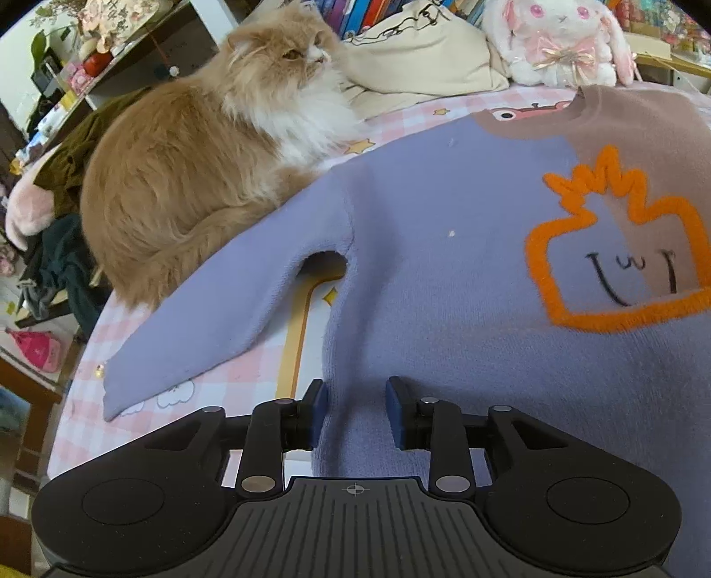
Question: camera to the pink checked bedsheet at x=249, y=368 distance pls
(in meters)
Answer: 0.21 meters

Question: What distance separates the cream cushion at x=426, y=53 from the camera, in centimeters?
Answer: 34 centimeters

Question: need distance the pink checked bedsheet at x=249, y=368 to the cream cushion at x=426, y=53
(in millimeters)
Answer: 436 millimeters

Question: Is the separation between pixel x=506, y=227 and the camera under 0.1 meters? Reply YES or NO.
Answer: NO

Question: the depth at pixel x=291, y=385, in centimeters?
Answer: 20 centimeters

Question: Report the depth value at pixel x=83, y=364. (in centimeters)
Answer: 31 centimeters

